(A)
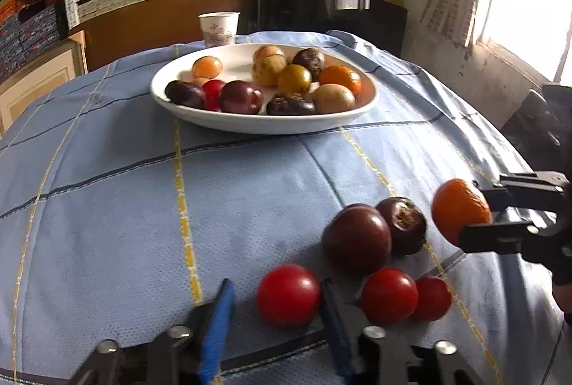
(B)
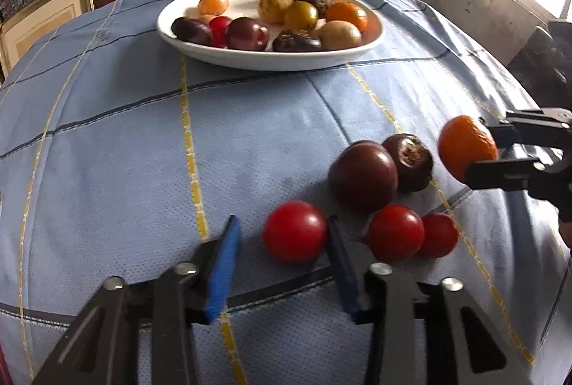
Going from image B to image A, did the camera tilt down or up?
up
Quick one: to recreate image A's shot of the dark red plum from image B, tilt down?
no
